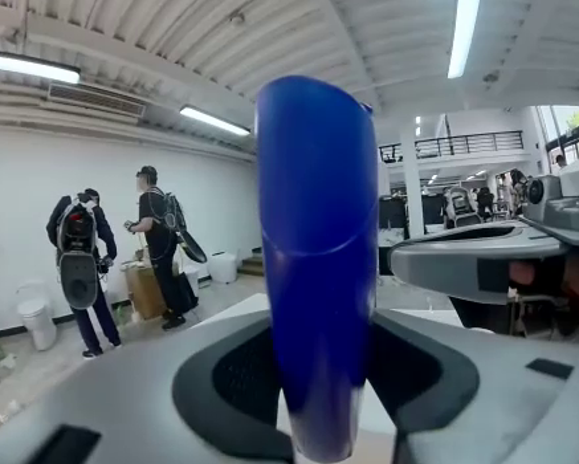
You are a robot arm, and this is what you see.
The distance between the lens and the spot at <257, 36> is 1.47 metres.
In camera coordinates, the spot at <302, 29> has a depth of 1.38 metres.
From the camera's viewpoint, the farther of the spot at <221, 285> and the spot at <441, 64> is the spot at <221, 285>.
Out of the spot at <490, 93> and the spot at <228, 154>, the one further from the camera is the spot at <228, 154>.
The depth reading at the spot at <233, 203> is 4.56 metres.
